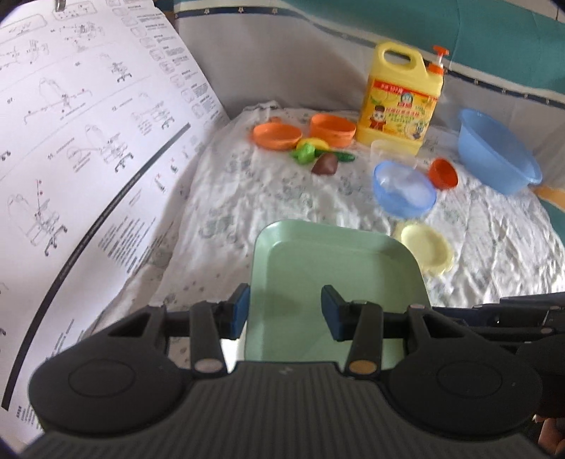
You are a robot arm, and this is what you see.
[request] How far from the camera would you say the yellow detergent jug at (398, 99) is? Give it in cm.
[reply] Roughly 43.2 cm from the viewpoint.
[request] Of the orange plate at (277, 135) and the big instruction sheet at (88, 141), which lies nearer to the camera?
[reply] It's the big instruction sheet.
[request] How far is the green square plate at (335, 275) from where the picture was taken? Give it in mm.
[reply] It's roughly 189 mm from the lens.
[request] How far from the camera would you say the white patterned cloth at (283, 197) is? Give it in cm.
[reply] 38.0 cm.
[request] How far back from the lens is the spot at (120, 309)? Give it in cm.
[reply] I'd say 24.7 cm.
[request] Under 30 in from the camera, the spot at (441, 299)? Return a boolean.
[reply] True
